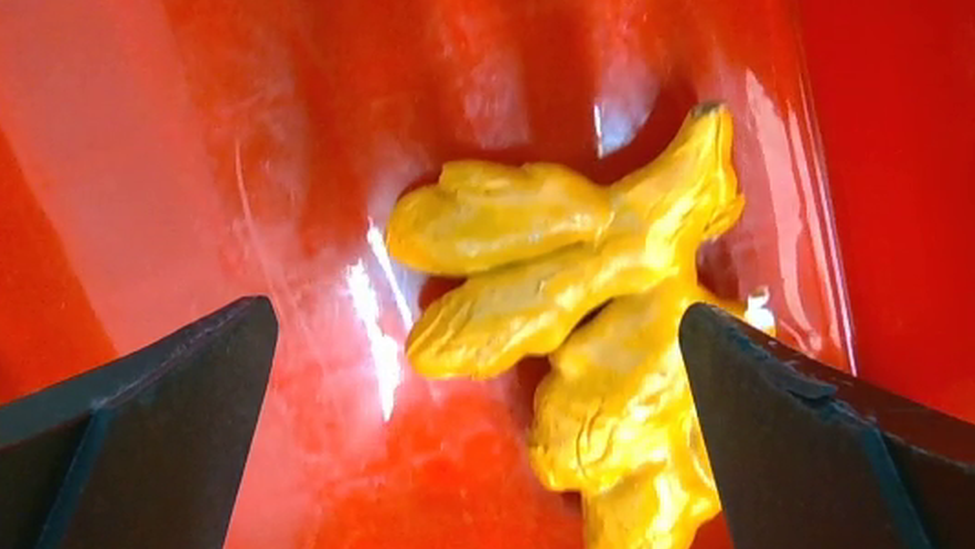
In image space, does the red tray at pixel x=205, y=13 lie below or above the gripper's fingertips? In the image, the red tray at pixel x=205, y=13 is above the gripper's fingertips.
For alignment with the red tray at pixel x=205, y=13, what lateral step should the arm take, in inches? 2.8 inches to the left to line up with the red tray at pixel x=205, y=13.
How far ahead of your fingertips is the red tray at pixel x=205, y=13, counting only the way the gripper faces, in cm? 7.7 centimeters more.
